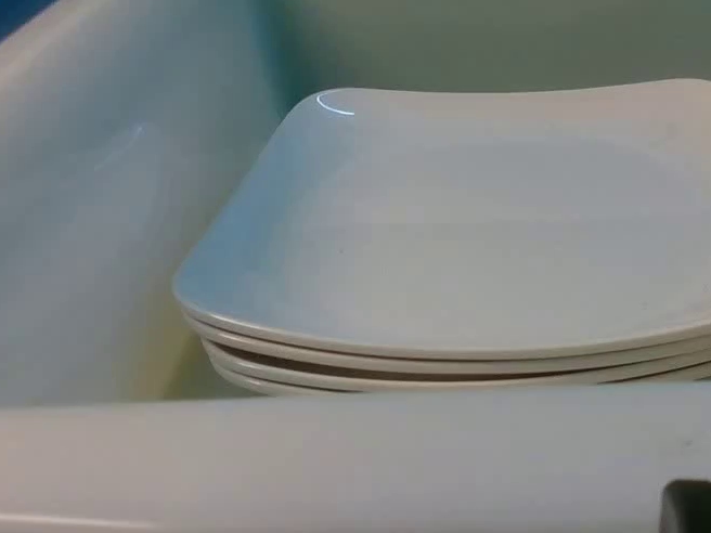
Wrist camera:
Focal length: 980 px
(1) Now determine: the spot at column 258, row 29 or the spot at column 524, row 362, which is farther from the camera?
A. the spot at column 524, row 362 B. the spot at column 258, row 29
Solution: B.
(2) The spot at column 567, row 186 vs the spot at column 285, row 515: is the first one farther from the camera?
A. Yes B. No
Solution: A.
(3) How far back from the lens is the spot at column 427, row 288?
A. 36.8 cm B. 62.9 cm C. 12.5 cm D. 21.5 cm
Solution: A.
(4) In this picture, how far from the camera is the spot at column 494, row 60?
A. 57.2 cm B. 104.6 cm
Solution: A.
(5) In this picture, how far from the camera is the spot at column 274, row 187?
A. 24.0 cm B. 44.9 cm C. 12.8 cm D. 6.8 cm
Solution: B.
